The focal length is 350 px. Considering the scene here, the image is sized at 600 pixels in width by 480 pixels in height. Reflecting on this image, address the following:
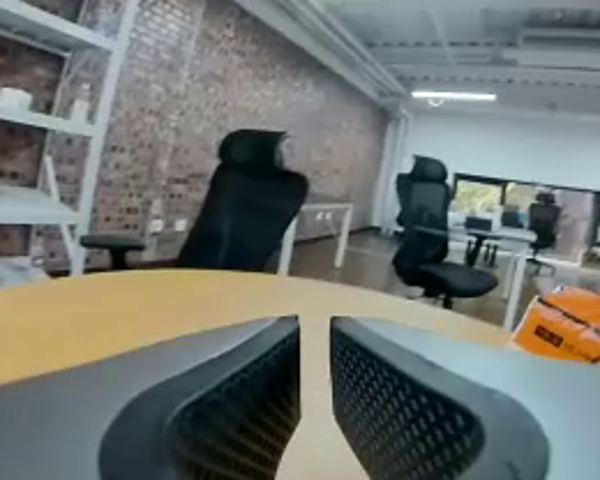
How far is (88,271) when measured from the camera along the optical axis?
7.554ft

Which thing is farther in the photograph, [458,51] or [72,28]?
[458,51]

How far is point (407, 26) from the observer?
3.547m

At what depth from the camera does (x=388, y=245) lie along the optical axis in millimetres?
5217

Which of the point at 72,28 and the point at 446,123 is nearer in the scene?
the point at 72,28

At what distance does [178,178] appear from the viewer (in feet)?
8.752

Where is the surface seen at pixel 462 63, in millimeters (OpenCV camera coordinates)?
(2242, -2301, 3998)

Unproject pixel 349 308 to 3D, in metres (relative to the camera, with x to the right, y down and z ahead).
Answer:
(0.104, 0.147, 0.763)

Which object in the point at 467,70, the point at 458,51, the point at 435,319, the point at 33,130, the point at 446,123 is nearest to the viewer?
the point at 435,319

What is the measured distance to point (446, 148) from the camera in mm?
5234

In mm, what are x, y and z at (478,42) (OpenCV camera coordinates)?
(2291, -2378, 3561)

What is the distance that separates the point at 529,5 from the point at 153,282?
127.64 inches

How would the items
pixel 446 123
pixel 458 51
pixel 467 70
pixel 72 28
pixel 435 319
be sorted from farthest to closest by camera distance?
pixel 446 123, pixel 467 70, pixel 458 51, pixel 72 28, pixel 435 319

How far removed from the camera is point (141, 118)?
2220 millimetres

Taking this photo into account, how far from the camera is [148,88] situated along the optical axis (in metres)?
2.185

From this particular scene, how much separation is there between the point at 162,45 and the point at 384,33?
3.035 meters

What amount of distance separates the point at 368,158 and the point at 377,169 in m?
0.515

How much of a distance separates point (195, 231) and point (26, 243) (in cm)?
131.8

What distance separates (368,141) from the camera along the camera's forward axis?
5642 mm

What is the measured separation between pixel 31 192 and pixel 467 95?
5.182 metres

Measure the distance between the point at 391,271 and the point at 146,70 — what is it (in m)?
3.174

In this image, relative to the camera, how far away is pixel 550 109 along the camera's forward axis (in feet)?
13.704

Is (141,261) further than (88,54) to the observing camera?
Yes
